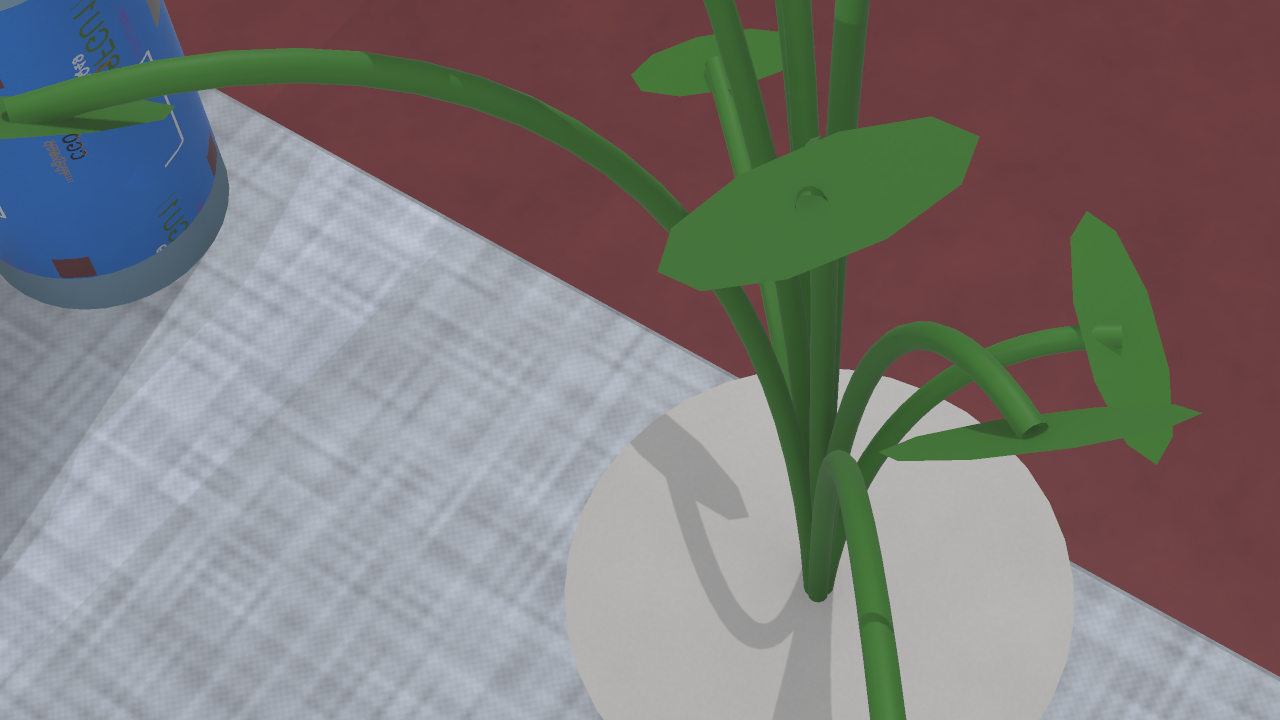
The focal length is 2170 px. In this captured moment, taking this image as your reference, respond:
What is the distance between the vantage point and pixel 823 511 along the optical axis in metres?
0.369

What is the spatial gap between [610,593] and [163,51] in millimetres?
194

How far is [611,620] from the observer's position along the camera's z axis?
42.2 cm

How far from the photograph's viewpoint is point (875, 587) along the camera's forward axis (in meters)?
0.255

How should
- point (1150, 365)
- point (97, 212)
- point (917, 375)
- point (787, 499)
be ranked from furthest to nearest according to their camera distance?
point (917, 375)
point (97, 212)
point (787, 499)
point (1150, 365)

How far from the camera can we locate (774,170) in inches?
9.64

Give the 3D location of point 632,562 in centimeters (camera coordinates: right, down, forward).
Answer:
(-0.1, 4.0, 42.8)

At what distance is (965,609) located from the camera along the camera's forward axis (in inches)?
16.50

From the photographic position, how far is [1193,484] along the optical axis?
154.4cm

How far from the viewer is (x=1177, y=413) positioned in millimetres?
262

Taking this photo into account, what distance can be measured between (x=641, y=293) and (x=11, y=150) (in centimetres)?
115.0

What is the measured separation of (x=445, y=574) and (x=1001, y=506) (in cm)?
15.6

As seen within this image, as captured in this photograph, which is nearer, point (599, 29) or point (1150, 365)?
point (1150, 365)

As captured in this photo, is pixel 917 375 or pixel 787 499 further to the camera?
pixel 917 375

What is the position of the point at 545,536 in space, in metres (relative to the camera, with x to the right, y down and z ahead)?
(-0.023, 0.043, 0.532)

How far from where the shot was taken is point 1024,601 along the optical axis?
1.375 ft

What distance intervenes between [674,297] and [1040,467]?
30.4cm

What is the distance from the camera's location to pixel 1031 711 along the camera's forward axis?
408 mm

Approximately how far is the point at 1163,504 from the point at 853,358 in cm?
24.8

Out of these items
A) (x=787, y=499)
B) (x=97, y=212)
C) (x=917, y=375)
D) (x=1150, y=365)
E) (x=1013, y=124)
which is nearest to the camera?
(x=1150, y=365)

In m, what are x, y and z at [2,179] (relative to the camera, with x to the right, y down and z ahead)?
(-0.154, -0.044, 0.524)

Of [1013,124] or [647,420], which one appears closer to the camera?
[647,420]

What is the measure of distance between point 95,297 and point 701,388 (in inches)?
6.36
